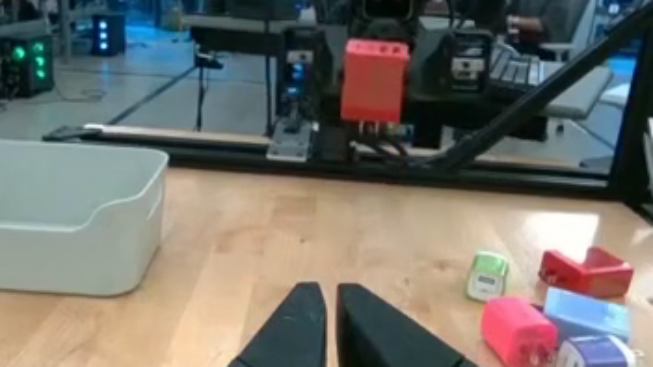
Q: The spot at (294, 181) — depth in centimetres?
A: about 77.1 centimetres
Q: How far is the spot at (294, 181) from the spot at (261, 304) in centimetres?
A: about 29.7 centimetres
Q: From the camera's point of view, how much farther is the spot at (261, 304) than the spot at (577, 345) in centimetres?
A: about 6.7 centimetres
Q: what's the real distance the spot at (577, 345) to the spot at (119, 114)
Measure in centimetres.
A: about 314.9 centimetres
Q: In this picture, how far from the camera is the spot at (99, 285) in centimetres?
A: about 46.8 centimetres
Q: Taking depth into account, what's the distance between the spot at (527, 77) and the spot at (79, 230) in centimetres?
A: about 79.7 centimetres
